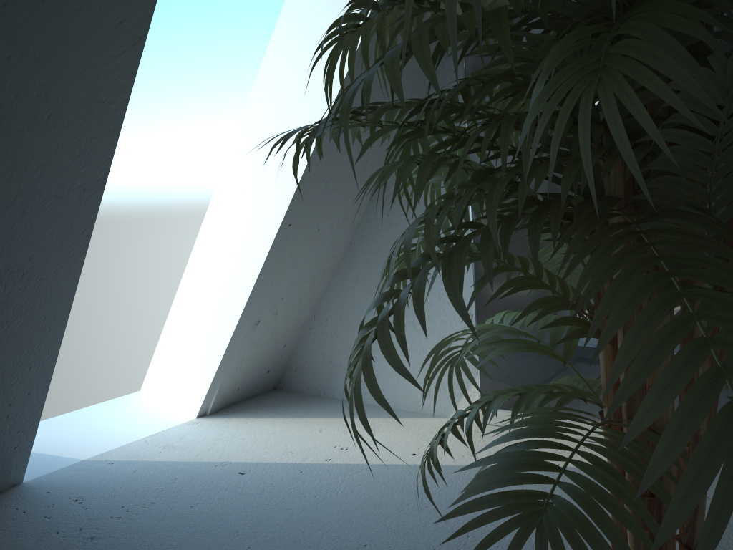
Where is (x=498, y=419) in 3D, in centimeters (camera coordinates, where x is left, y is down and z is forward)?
(-45, 50, 218)

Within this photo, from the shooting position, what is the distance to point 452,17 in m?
0.40

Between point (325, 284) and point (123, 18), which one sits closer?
point (123, 18)

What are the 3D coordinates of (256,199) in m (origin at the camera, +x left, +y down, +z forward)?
(0.37, -0.25, 2.14)

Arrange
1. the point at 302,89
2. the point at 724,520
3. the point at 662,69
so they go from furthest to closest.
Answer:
the point at 302,89 → the point at 662,69 → the point at 724,520

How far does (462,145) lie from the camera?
708 mm

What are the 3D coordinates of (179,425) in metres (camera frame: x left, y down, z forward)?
(0.71, 0.58, 2.42)

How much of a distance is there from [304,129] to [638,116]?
50 centimetres

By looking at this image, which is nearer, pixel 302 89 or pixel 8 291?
pixel 8 291

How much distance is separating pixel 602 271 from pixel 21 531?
1.71m

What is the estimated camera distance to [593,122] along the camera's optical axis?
26.1 inches

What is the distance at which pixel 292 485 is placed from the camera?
1828 millimetres

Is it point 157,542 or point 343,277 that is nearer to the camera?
point 157,542

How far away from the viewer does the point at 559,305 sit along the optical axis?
74 cm

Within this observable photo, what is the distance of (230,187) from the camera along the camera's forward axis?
2.21 metres

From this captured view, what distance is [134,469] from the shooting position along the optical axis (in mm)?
2024

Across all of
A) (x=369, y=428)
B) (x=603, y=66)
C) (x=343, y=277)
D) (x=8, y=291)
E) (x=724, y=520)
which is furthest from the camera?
(x=343, y=277)

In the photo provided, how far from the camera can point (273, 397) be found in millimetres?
2717

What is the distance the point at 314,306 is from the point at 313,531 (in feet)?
3.86

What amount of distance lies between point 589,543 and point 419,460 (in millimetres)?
1463

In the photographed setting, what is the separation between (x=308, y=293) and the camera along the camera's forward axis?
2512 mm

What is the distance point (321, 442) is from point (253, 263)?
2.13 feet

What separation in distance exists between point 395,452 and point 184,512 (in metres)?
0.67
